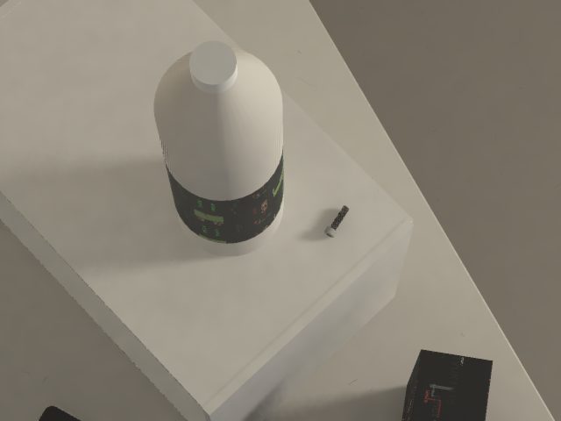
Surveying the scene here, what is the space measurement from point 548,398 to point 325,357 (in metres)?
0.925

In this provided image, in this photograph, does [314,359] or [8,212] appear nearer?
[314,359]

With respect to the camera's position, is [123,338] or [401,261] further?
[123,338]

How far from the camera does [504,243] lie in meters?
2.412

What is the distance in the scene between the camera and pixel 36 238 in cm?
154.8

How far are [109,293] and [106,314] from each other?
0.244 meters

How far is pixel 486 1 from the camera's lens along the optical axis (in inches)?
99.45

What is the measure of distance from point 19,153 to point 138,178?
102 mm

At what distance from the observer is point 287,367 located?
4.496ft

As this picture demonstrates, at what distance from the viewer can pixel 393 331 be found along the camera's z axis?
5.015ft

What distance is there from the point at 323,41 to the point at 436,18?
93.5cm

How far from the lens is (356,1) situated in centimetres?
252.7

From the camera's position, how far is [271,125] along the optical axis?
1072 mm

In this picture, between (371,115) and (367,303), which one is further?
(371,115)

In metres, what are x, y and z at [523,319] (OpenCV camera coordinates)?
(0.363, 0.163, 2.378)

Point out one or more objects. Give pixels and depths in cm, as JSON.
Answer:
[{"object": "bolt", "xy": [336, 222], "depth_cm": 129.5}]

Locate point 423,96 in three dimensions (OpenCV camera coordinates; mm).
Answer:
(223, -177, 2480)

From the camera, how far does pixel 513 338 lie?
2.370 m
